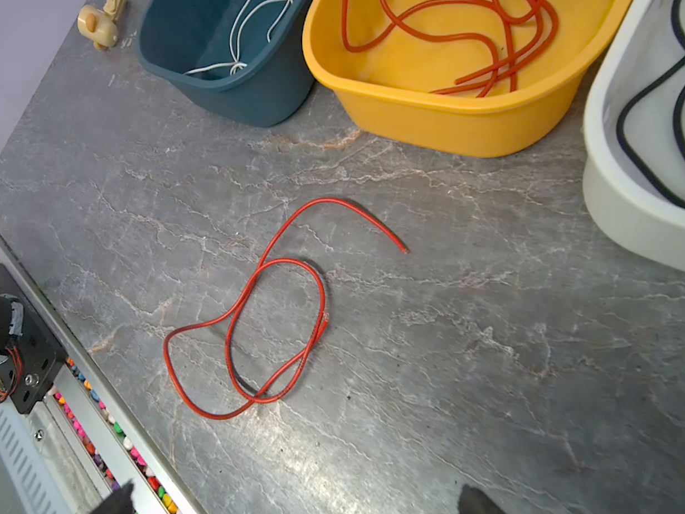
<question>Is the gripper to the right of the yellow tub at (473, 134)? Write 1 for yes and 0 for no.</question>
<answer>0</answer>
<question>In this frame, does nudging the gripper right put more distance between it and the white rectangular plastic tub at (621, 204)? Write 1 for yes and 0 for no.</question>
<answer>0</answer>
